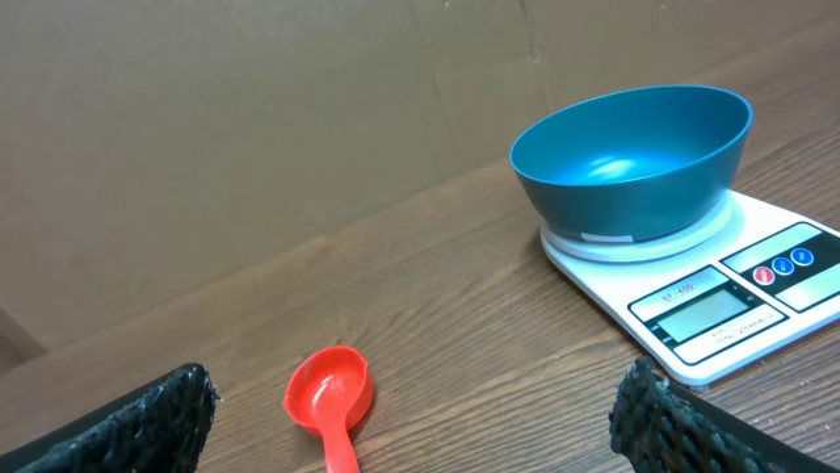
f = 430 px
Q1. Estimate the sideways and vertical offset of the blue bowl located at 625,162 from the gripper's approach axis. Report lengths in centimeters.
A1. Right by 18.7 centimeters / down by 3.7 centimeters.

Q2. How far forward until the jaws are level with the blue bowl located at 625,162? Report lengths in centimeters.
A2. 31.1 centimeters.

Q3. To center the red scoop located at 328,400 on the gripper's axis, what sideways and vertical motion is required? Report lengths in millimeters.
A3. Left by 70 millimeters / down by 179 millimeters.

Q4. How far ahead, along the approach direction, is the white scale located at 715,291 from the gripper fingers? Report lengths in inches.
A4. 6.2 inches.

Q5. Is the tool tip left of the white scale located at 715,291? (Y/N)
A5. Y.

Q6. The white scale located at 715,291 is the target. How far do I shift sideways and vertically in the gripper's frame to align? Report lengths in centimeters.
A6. Right by 18.9 centimeters / down by 7.8 centimeters.

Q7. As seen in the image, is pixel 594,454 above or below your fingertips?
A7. Below.

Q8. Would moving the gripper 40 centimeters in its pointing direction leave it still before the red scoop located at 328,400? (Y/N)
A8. N.

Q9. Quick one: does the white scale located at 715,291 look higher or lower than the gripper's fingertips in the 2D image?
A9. Higher.

